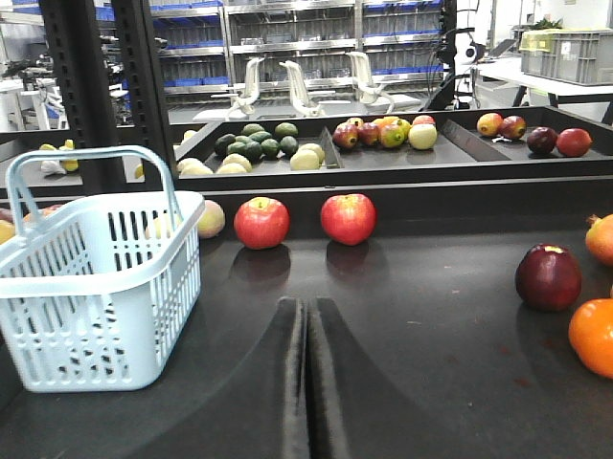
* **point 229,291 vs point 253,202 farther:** point 253,202
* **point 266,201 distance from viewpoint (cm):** 85.0
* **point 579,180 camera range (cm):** 89.8
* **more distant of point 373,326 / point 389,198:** point 389,198
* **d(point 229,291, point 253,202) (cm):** 19.2
